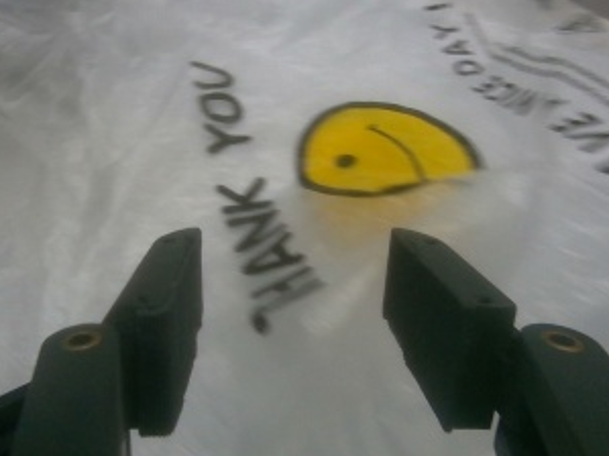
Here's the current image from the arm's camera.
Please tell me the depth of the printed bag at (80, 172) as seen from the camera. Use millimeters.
It's roughly 235 mm from the lens.

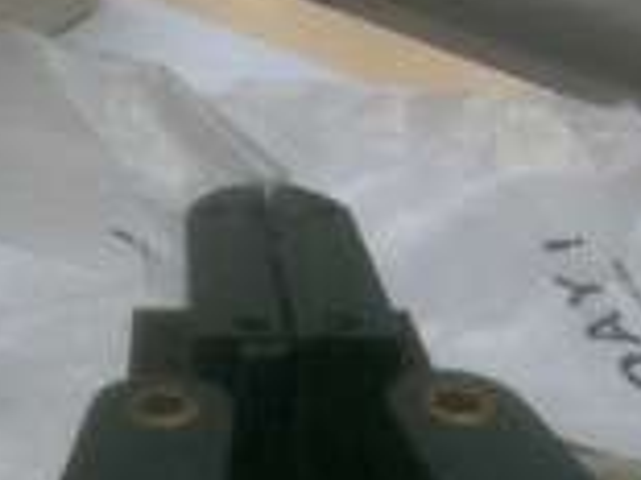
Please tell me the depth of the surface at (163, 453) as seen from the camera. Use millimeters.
It's roughly 64 mm from the lens.

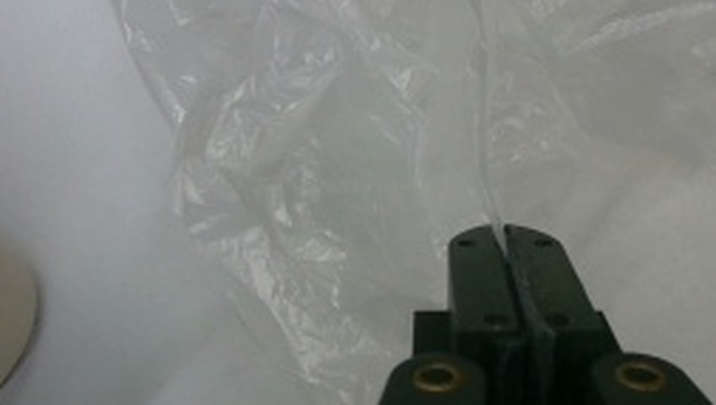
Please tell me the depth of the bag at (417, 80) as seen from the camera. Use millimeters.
It's roughly 191 mm from the lens.

